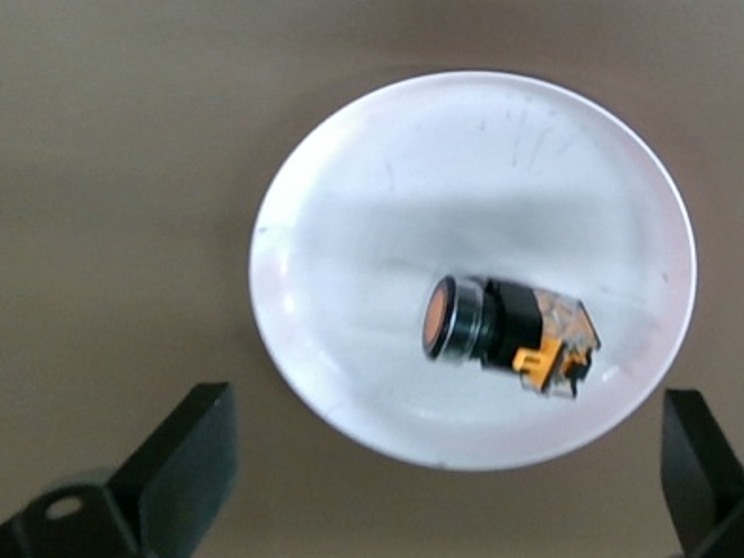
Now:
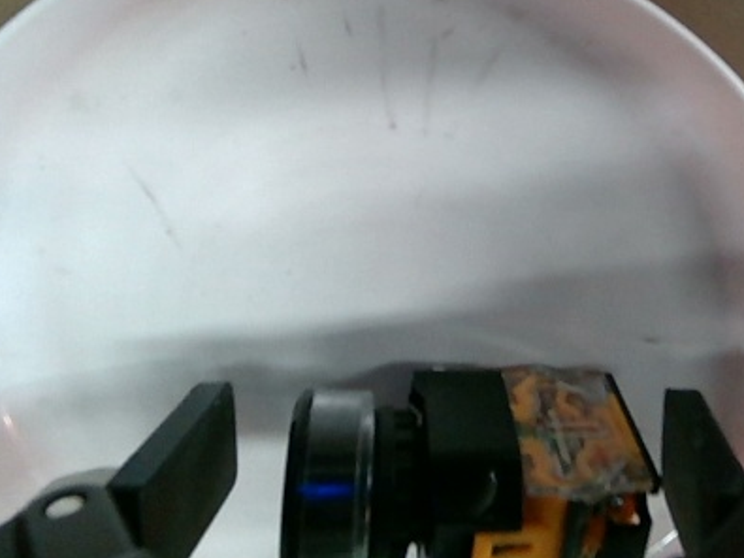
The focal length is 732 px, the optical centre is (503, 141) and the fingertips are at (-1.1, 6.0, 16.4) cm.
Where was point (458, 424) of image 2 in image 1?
[517, 304]
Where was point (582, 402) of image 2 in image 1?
[567, 309]
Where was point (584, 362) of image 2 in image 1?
[570, 293]
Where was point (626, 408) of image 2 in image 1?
[587, 315]
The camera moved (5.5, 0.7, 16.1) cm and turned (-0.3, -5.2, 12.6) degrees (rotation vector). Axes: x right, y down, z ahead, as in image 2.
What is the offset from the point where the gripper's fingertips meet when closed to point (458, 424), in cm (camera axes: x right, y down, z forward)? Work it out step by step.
Same point in image 1: (517, 304)
Lens distortion: small
Without the rotation = (517, 304) rotated by (0.3, 5.2, -12.6) degrees = (618, 287)
Parallax in x = 618 - 458 = 160 px
Pixels from centre = 618 - 503 = 115 px
Depth = (focal length * move right - pixels from centre * move ahead) / parallax = (732 * 5.5 - 115 * 16.1) / 160 = (4026 - 1851.5) / 160 = 2174.5 / 160 = 13.6 cm
Right of the camera = (x - centre x) * depth / focal length = (458 - 503) * 13.6 / 732 = -0.8 cm
Down from the camera = (y - centre y) * depth / focal length = (424 - 141) * 13.6 / 732 = 5.3 cm
Offset = (right, down, depth) - fingertips = (-0.8, 5.3, 13.6) - (-1.1, 6.0, 16.4) = (0.3, -0.7, -2.8) cm
If I closed now, would that point be between the fingertips? maybe
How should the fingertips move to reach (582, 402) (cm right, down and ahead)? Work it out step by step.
Same point in image 1: (567, 309)
Lens distortion: small
Without the rotation = (567, 309) rotated by (0.3, 5.2, -12.6) degrees = (669, 282)
Parallax in y = 282 - 402 = -120 px
Pixels from centre = 282 - 141 = 141 px
Depth = (focal length * move down - pixels from centre * move ahead) / parallax = (732 * 0.7 - 141 * 16.1) / (-120) = (512.4 - 2270.1) / (-120) = -1757.7 / (-120) = 14.6 cm
Right of the camera = (x - centre x) * depth / focal length = (582 - 503) * 14.6 / 732 = 1.6 cm
Down from the camera = (y - centre y) * depth / focal length = (402 - 141) * 14.6 / 732 = 5.2 cm
Offset = (right, down, depth) - fingertips = (1.6, 5.2, 14.6) - (-1.1, 6.0, 16.4) = (2.7, -0.8, -1.8) cm
If I closed now, would that point be between the fingertips? maybe
